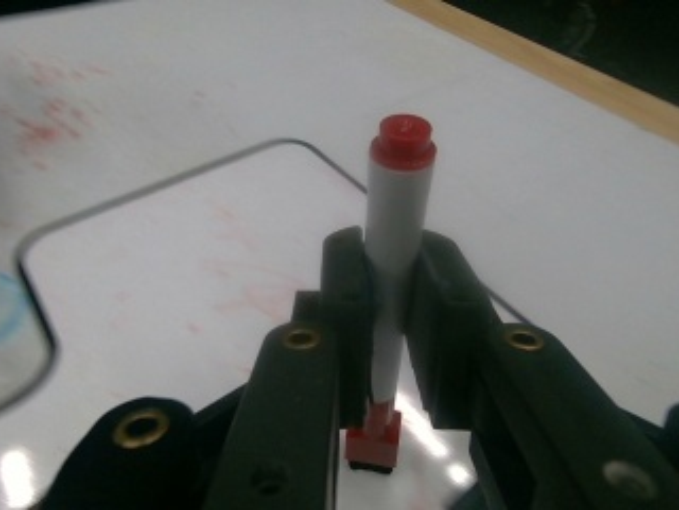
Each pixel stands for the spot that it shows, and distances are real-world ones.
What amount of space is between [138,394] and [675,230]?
0.274 meters

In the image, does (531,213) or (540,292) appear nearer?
(540,292)

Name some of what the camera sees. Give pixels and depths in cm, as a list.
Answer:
- red-capped white marker (393,213): 8.6 cm

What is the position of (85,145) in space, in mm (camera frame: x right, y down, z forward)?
(-148, -64, 270)

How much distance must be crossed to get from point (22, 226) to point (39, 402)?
10.3cm

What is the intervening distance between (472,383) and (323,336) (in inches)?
1.06

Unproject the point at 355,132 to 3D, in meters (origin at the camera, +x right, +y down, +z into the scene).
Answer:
(0.010, -0.078, 0.293)

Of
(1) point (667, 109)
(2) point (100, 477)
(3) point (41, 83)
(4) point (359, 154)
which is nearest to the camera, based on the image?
(2) point (100, 477)

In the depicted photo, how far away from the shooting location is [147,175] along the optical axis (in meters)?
0.255

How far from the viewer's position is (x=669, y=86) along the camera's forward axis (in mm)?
1476

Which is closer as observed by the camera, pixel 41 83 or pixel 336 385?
pixel 336 385

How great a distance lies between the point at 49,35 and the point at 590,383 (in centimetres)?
44.4

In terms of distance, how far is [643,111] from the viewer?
37.1 centimetres

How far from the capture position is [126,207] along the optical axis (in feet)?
0.760

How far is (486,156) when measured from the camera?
11.14 inches

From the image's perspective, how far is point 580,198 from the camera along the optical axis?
260 mm

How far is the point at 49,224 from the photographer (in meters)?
0.226

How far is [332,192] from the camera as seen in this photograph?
248 millimetres
